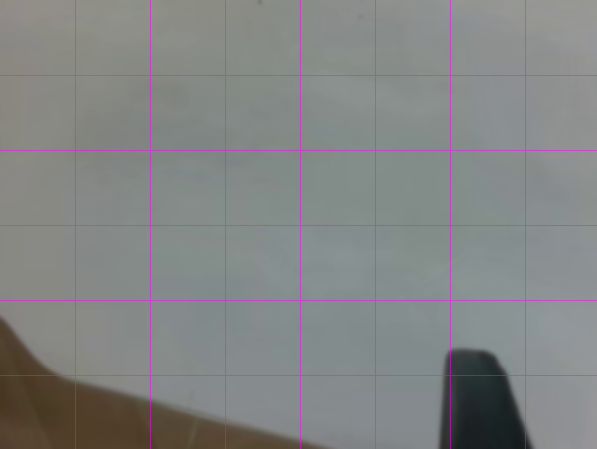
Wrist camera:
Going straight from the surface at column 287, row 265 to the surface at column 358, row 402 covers 3.3 inches.
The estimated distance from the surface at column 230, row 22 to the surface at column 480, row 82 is 6.2 inches.
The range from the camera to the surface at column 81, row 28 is 18.7 inches.
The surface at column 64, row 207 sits 17.2 inches from the camera.
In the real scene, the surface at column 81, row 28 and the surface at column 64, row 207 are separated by 4.6 inches, point to point.
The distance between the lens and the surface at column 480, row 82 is 18.6 inches.
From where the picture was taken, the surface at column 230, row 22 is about 18.9 inches away.
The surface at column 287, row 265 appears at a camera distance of 16.9 inches.
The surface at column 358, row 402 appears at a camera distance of 15.9 inches.
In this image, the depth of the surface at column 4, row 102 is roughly 18.0 inches.
